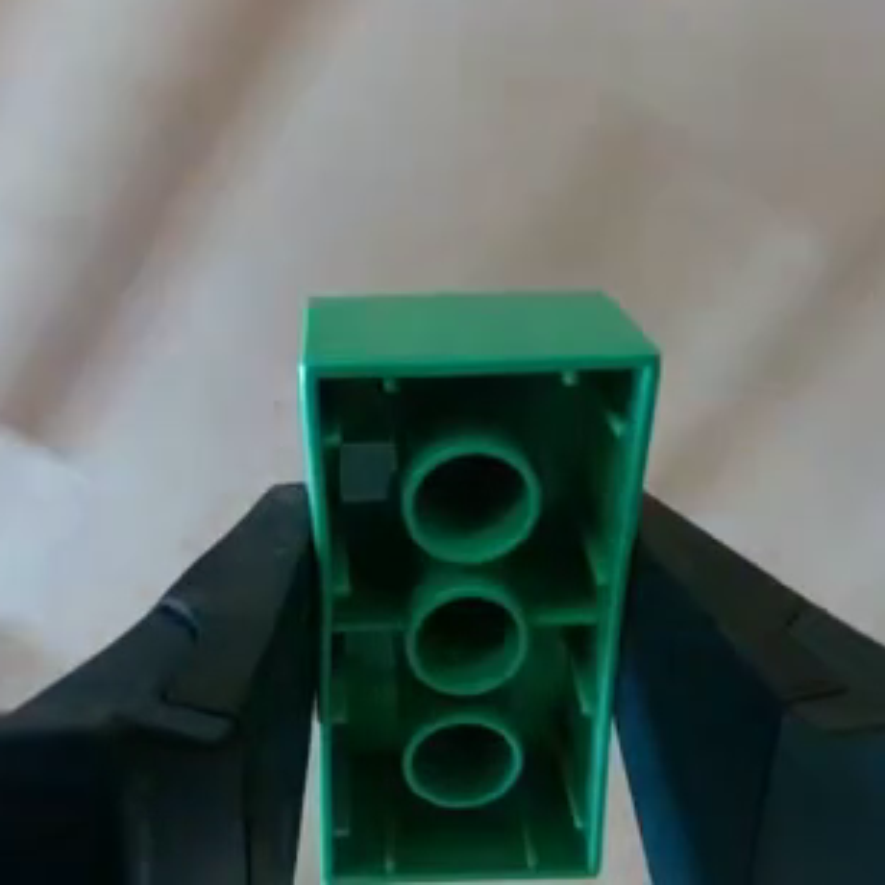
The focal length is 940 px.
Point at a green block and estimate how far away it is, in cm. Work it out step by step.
Pixel: (477, 393)
Endpoints: (322, 589), (625, 583)
Size in pixels = sqrt((625 - 322)^2 + (589 - 583)^2) = 303 px
Physical size ≈ 2.8 cm
Distance = focal length * physical size / size in pixels = 940 * 2.8 / 303 = 8.7 cm
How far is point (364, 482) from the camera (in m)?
0.086
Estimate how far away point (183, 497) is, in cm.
17.8
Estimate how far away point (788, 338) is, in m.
0.153
